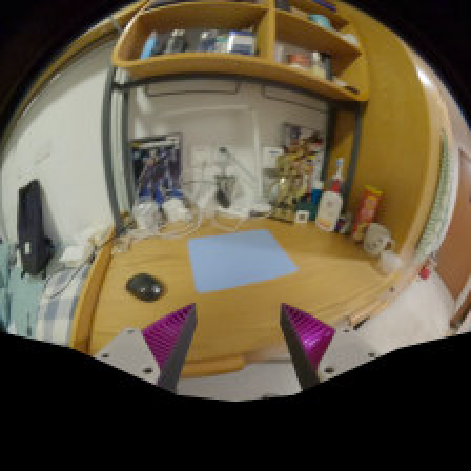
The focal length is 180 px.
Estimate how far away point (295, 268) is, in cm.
47.5
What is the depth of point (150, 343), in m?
0.086
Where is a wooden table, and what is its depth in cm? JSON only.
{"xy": [316, 263], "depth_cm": 49.1}
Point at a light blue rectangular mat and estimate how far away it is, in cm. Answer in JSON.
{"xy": [238, 257], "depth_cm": 50.1}
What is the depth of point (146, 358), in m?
0.070
